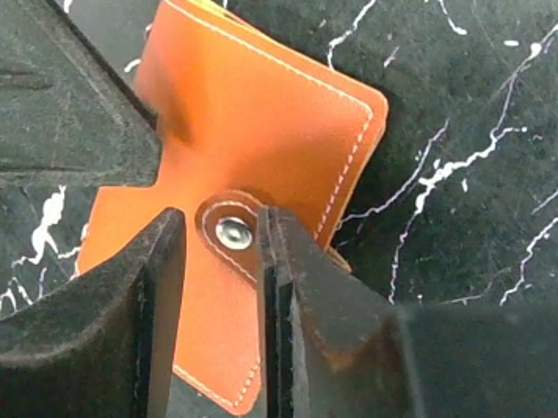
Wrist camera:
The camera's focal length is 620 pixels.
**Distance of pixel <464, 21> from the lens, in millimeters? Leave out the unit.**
145

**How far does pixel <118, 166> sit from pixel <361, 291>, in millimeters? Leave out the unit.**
76

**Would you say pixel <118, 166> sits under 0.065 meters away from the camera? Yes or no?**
No.

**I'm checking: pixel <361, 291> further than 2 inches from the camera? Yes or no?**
Yes.

